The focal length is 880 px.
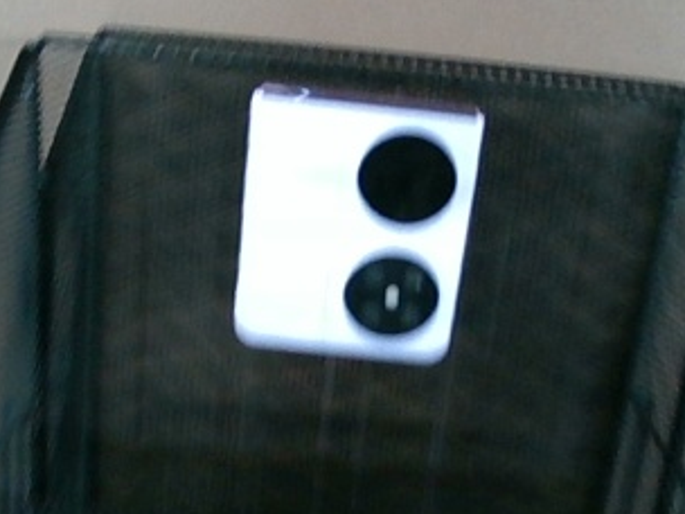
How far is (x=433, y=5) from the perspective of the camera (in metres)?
0.346

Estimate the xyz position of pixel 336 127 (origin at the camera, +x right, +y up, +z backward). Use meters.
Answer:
(-0.002, 0.041, -0.277)

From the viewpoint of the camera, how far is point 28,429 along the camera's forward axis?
1.055 feet

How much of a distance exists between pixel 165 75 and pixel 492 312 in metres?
0.170

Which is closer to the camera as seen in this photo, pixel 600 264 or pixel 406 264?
pixel 406 264

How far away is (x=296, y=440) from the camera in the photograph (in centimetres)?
39.8

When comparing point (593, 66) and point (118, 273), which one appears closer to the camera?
point (593, 66)

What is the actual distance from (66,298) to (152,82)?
9.6cm

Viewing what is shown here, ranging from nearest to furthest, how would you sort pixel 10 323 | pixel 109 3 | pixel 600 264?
1. pixel 10 323
2. pixel 109 3
3. pixel 600 264

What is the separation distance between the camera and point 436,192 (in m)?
0.283

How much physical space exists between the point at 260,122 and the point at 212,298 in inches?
4.82

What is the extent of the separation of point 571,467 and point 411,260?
0.167 meters

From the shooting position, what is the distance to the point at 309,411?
0.394m

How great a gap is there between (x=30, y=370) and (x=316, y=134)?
13.9 centimetres

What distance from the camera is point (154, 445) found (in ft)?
1.310

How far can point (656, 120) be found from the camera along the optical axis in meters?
0.356

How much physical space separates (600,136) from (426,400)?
136 millimetres

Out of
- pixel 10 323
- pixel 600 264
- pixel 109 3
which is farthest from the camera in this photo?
pixel 600 264

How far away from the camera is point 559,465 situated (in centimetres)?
40.1

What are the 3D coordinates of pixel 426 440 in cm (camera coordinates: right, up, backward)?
(3.8, -8.3, -39.7)

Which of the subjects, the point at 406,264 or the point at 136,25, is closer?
the point at 406,264

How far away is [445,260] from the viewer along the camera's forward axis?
29.0 centimetres

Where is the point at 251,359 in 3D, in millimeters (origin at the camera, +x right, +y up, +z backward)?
(-41, -45, -387)
